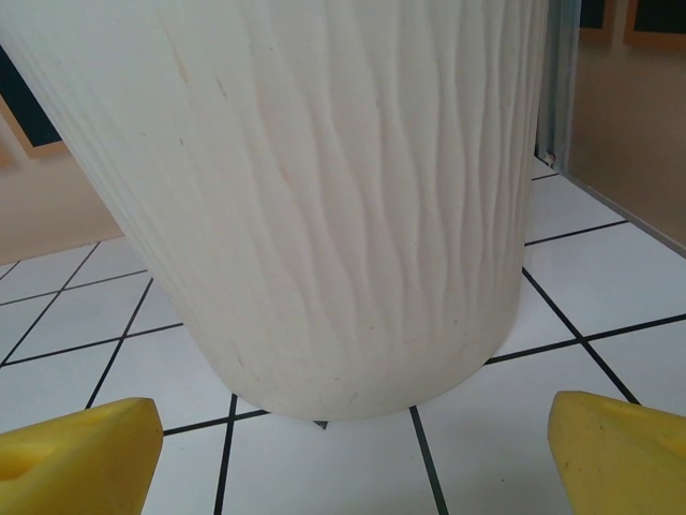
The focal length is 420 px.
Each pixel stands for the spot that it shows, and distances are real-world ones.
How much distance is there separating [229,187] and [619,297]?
237mm

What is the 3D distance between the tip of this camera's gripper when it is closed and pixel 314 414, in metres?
0.14

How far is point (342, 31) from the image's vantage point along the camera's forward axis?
114mm

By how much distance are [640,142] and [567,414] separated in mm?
369

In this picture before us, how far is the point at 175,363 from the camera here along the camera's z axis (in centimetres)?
28.6

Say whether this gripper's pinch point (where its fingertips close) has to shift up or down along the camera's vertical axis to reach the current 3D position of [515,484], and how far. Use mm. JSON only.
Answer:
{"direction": "down", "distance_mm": 59}

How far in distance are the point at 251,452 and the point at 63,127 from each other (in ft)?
0.55

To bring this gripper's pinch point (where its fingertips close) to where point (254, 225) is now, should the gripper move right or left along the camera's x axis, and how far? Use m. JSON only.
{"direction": "left", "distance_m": 0.033}

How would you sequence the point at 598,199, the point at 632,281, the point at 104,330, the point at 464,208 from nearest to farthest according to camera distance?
the point at 464,208 < the point at 632,281 < the point at 104,330 < the point at 598,199

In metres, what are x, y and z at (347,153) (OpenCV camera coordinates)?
(0.002, -0.034, 0.135)

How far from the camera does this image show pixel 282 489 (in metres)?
0.20

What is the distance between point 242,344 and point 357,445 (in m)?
0.07

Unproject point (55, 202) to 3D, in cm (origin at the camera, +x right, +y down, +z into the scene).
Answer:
(-34.8, -7.2, 50.8)

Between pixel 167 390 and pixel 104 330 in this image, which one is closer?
pixel 167 390

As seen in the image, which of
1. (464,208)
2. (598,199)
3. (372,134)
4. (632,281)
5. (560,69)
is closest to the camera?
(372,134)

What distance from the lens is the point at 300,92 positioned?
0.12 meters

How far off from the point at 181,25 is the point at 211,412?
0.664ft

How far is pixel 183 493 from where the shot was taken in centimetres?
20.4

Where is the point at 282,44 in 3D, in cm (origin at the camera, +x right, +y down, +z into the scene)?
(-1.6, -5.9, 11.4)

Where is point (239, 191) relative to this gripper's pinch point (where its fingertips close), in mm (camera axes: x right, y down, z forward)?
(-36, -58, 48)

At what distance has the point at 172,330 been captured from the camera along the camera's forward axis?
31.8cm

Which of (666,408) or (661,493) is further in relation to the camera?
(666,408)

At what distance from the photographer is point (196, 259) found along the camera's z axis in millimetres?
167

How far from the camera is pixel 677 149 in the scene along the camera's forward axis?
32.6cm

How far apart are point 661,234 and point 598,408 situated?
0.31 m

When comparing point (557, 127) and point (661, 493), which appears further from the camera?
point (557, 127)

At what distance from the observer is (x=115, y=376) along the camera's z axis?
288 millimetres
